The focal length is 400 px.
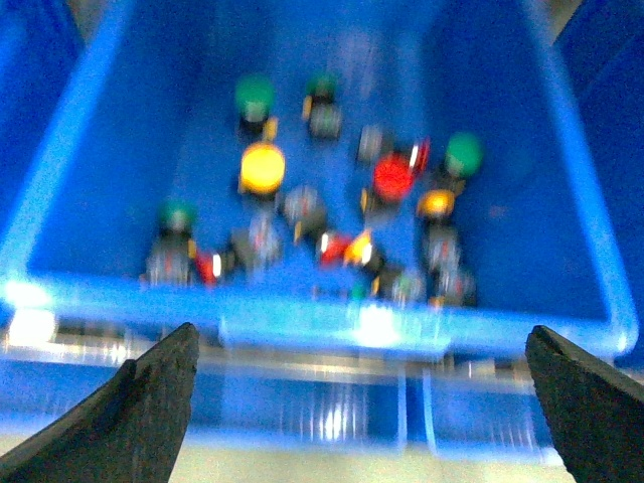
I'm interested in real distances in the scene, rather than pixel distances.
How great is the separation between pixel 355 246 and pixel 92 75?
246mm

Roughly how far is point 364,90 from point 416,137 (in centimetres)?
9.6

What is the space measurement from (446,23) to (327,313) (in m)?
0.491

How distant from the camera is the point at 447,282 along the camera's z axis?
0.381 metres

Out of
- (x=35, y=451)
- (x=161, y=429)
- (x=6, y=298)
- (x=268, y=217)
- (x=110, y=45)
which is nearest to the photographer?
(x=35, y=451)

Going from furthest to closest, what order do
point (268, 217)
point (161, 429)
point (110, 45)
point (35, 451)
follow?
1. point (268, 217)
2. point (110, 45)
3. point (161, 429)
4. point (35, 451)

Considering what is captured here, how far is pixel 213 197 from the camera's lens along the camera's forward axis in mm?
413

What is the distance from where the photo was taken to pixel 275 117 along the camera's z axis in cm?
47.4

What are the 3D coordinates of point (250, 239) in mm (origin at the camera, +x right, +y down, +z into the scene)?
(-66, -7, 369)

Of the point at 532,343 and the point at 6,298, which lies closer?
the point at 532,343

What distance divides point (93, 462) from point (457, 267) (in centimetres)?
36.6

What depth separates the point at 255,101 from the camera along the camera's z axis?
1.292ft

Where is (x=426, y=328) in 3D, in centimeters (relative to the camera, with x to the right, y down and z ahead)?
(5.5, 4.3, 21.1)

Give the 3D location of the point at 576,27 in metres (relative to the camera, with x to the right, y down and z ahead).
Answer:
(0.305, -0.264, 0.477)

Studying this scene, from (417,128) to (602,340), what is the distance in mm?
340

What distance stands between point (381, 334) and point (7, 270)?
7.49 inches

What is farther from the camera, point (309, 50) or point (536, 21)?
point (309, 50)

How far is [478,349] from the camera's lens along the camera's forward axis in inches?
8.37

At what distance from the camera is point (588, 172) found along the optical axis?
274 millimetres

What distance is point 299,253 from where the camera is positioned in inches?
15.64

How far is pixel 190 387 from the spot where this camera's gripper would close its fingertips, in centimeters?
4.3

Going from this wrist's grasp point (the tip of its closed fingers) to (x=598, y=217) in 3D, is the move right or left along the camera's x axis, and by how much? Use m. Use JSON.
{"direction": "right", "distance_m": 0.170}

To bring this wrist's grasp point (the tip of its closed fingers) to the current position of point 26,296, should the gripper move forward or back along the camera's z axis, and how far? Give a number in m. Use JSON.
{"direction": "forward", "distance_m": 0.091}

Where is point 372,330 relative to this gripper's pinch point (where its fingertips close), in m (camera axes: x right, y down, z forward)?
(0.017, 0.021, 0.105)

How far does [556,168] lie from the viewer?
28.7 centimetres

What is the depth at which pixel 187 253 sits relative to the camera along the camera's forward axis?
35.9 cm

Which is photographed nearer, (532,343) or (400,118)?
(532,343)
